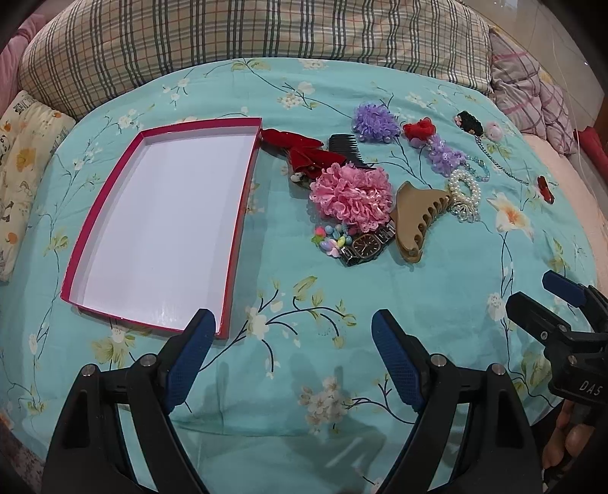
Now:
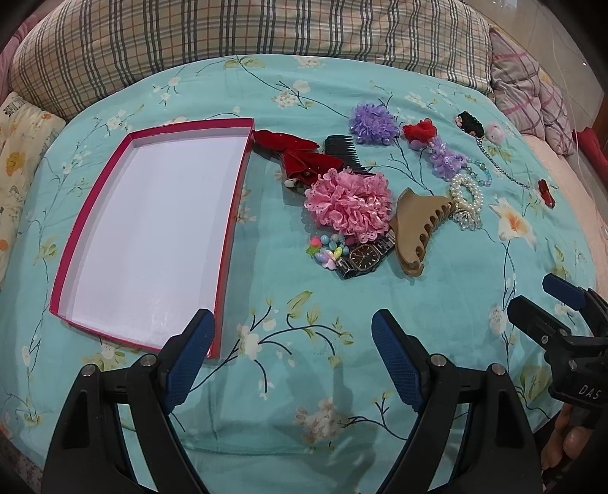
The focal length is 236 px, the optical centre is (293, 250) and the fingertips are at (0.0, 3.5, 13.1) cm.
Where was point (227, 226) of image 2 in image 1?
[237, 217]
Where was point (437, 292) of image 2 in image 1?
[435, 278]
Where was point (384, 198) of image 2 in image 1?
[384, 191]
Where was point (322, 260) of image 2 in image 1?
[326, 248]
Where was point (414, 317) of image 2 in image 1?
[413, 301]
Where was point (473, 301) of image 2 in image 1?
[470, 287]
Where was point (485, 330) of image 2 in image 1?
[484, 315]
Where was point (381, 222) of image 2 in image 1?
[382, 214]
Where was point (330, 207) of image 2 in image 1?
[333, 198]
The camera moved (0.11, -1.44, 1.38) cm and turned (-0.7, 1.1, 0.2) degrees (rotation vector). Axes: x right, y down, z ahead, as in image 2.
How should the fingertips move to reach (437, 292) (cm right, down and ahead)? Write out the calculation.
Same point in image 1: (435, 278)
Lens distortion: too large to triangulate
Depth ~ 18.7 cm
Right of the camera ~ 13.4 cm
Down from the camera ~ 3.9 cm
From the fingertips = (right, down, depth) - fingertips = (13.4, 3.9, 18.7) - (0.0, 3.5, 13.1) = (13.4, 0.4, 5.6) cm
If I closed now, would that point be between the fingertips? no
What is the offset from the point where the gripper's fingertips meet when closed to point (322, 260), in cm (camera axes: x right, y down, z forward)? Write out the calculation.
Same point in image 1: (326, 248)
Lens distortion: small
Corrected for the turn = (326, 248) rotated by (0.7, -1.1, -0.2) degrees = (321, 245)
Shift in y = 245 - 260 = -15 px
Pixels from centre = 245 - 250 = -5 px
Depth = (focal length * move down - pixels from centre * move ahead) / shift = (236 * (-1.44) - (-5) * 1.38) / (-15) = (-339.84 - (-6.9)) / (-15) = -332.94 / (-15) = 22.2 cm
Right of the camera = (x - centre x) * depth / focal length = (322 - 293) * 22.2 / 236 = 2.7 cm
Down from the camera = (y - centre y) * depth / focal length = (260 - 250) * 22.2 / 236 = 0.9 cm
From the fingertips = (right, down, depth) - fingertips = (2.7, 0.9, 22.2) - (0.0, 3.5, 13.1) = (2.7, -2.6, 9.1) cm
If I closed now, would that point be between the fingertips? no
